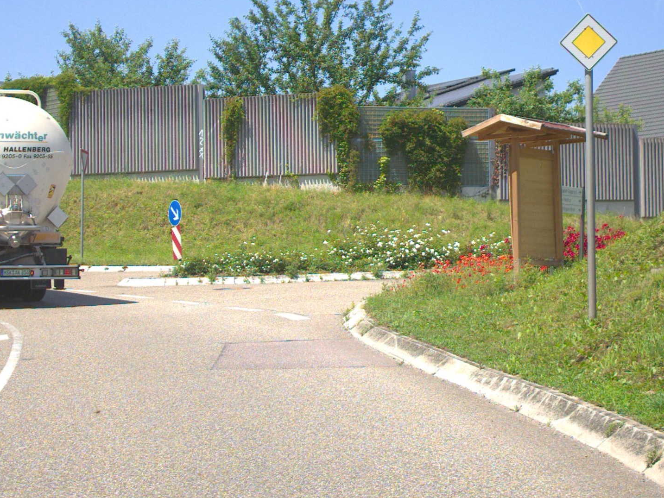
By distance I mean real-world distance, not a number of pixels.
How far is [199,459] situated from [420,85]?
48.3 metres

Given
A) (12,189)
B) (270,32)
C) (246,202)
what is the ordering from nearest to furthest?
1. (12,189)
2. (246,202)
3. (270,32)

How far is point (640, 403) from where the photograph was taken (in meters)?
10.9

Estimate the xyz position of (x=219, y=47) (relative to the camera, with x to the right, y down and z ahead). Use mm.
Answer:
(-4076, -7305, 57734)

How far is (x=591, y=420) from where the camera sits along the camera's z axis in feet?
35.1

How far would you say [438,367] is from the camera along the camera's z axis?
50.4ft

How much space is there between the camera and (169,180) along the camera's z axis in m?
52.7

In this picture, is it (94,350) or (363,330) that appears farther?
(363,330)

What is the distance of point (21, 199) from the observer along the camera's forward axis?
2721 cm

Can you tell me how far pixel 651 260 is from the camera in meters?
19.9

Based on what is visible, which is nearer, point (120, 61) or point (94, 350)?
point (94, 350)

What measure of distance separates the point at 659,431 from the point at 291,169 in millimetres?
43182

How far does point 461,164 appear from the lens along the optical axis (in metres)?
52.4

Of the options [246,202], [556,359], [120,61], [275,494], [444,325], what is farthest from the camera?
[120,61]

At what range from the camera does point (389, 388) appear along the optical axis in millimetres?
13992

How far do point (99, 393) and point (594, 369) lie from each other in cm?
426

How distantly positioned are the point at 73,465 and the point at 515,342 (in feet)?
22.7

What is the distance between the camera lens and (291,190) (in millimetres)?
51569

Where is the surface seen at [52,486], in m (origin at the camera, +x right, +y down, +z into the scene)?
(-1.58, 1.34, 9.00)

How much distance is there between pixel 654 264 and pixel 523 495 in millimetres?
10359

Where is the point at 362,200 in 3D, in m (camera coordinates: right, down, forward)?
(0.96, -1.56, 50.95)

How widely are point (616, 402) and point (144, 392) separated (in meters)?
4.66

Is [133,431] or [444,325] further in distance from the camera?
[444,325]
